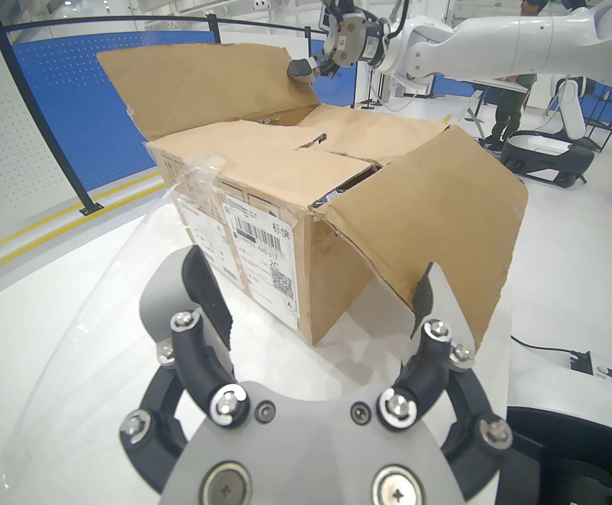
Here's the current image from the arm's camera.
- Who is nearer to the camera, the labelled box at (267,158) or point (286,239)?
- Point (286,239).
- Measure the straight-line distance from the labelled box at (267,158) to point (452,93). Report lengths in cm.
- 661.9 cm.
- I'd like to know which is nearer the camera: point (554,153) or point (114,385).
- Point (114,385).
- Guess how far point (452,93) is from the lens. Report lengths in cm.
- 485.2 cm.
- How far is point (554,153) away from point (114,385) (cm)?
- 313.8 cm.
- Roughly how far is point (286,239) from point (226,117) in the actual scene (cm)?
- 24.8 cm.
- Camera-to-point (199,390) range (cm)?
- 6.3 cm.
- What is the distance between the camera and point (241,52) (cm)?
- 32.4 cm.
